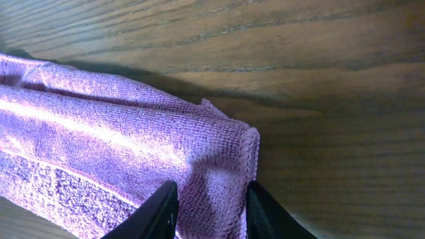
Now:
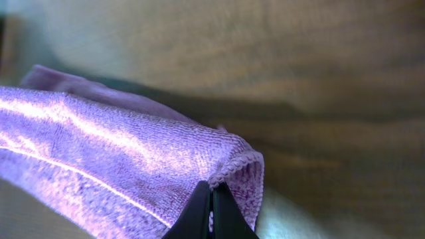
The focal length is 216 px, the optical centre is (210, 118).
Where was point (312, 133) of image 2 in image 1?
[290, 82]
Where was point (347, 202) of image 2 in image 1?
[322, 151]
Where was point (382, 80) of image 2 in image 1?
[364, 24]
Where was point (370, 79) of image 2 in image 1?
[351, 23]
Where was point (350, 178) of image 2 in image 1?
[326, 127]
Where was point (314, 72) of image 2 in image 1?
[295, 19]
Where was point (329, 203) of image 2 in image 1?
[303, 153]
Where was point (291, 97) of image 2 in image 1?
[271, 46]
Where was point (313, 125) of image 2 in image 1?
[292, 74]
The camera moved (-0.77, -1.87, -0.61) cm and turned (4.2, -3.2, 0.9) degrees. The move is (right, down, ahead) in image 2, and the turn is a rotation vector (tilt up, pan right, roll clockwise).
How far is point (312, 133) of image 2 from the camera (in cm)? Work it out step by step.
Same point in image 1: (290, 82)
Lens distortion: small
Without the rotation = (290, 82) rotated by (-4.2, 3.2, -0.9) degrees = (303, 96)
Shift in y = 96 - 133 = -37 px
Pixels from centre = 96 - 118 = -22 px
Depth = (focal length × move down - pixels from centre × move ahead) / shift = (216 × (-1.87) - (-22) × (-0.61)) / (-37) = (-403.92 - 13.42) / (-37) = -417.34 / (-37) = 11.3 cm
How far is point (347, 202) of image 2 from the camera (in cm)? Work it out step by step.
Same point in image 1: (322, 151)
Lens distortion: small
Without the rotation = (322, 151) rotated by (-4.2, 3.2, -0.9) degrees = (340, 167)
Shift in y = 167 - 202 = -35 px
Pixels from centre = 167 - 118 = 49 px
Depth = (focal length × move down - pixels from centre × move ahead) / shift = (216 × (-1.87) - 49 × (-0.61)) / (-35) = (-403.92 - (-29.89)) / (-35) = -374.03 / (-35) = 10.7 cm
